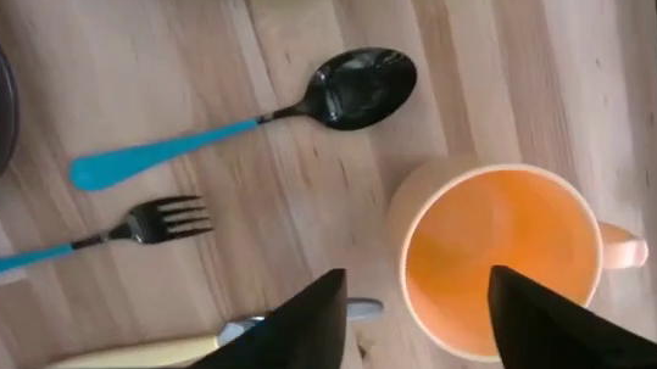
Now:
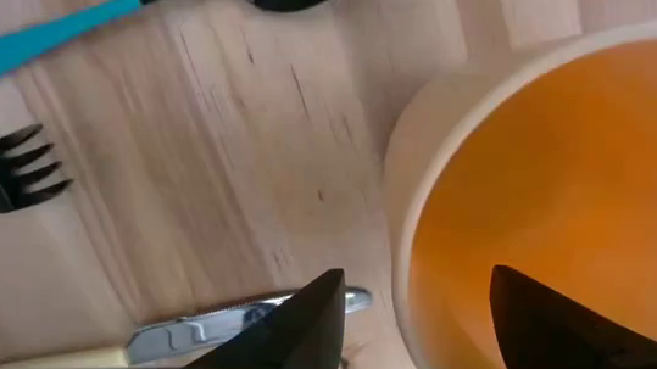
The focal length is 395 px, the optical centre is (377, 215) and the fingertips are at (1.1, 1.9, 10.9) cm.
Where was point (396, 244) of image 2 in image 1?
[396, 262]
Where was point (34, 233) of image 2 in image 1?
[167, 257]
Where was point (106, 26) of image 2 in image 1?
[230, 137]
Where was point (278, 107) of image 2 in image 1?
[330, 182]
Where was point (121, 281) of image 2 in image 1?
[218, 291]
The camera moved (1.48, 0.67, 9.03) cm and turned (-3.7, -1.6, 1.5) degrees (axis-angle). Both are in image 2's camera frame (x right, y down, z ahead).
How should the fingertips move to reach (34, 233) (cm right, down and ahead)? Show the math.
In image 1: (167, 257)
Lens distortion: small
Corrected for the turn = (167, 257) rotated by (3.7, 1.6, -1.5) degrees = (183, 236)
Shift in x = 183 - 34 = 149 px
Pixels from centre = 183 - 377 = -194 px
Depth = (focal length * move right - pixels from centre * move ahead) / shift = (395 * 1.48 - (-194) * 9.03) / 149 = (584.6 - (-1751.82)) / 149 = 2336.42 / 149 = 15.7 cm
Right of the camera ~ -13.8 cm
Down from the camera ~ 0.7 cm
Offset = (right, down, depth) - fingertips = (-13.8, 0.7, 15.7) - (1.1, 1.9, 10.9) = (-14.9, -1.2, 4.8) cm
Between the fingers? no
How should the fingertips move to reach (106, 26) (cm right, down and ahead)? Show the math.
In image 1: (230, 137)
Lens distortion: small
Corrected for the turn = (230, 137) rotated by (3.7, 1.6, -1.5) degrees = (238, 115)
Shift in x = 238 - 106 = 132 px
Pixels from centre = 238 - 377 = -139 px
Depth = (focal length * move right - pixels from centre * move ahead) / shift = (395 * 1.48 - (-139) * 9.03) / 132 = (584.6 - (-1255.17)) / 132 = 1839.77 / 132 = 13.9 cm
Right of the camera ~ -9.7 cm
Down from the camera ~ -6.8 cm
Offset = (right, down, depth) - fingertips = (-9.7, -6.8, 13.9) - (1.1, 1.9, 10.9) = (-10.8, -8.7, 3.0) cm
Between the fingers? no
